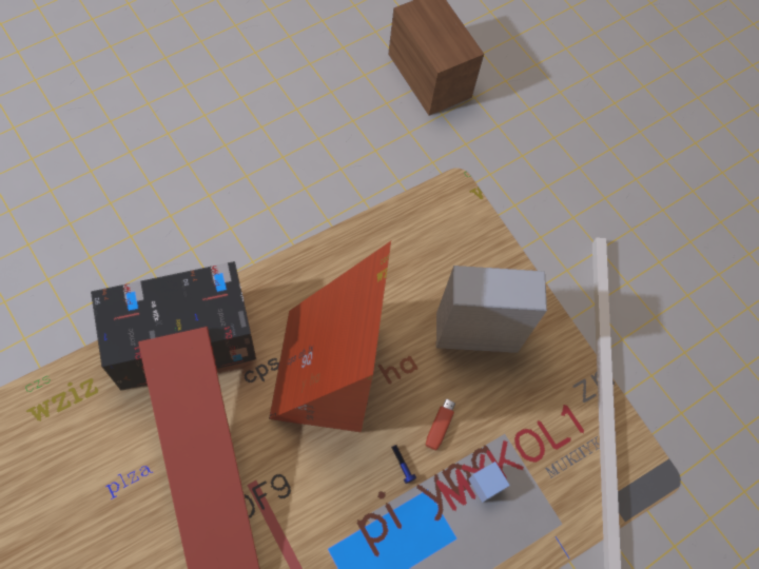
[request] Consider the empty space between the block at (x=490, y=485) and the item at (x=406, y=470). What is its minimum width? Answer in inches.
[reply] 1.5 inches
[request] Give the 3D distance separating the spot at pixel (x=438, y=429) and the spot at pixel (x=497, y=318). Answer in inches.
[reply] 3.7 inches
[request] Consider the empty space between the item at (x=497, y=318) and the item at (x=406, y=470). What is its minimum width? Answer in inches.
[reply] 3.2 inches
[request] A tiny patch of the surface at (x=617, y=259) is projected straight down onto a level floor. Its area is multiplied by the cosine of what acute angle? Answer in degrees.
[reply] 0 deg
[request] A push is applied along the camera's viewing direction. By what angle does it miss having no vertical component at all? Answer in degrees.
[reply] 67 deg
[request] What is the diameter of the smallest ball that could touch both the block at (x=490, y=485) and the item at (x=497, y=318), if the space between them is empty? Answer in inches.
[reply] 3.5 inches
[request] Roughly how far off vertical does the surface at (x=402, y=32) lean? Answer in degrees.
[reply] 1 deg
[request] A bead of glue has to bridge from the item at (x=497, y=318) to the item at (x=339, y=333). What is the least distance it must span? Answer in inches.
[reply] 1.8 inches
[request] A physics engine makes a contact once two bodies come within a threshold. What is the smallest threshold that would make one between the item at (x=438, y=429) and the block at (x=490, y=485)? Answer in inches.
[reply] 1.2 inches
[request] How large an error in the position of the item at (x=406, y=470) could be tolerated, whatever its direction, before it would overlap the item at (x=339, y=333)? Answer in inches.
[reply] 1.0 inches
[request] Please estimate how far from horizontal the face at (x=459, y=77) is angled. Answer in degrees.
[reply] 90 deg
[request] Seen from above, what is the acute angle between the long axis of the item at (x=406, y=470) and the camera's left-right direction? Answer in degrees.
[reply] 64 deg
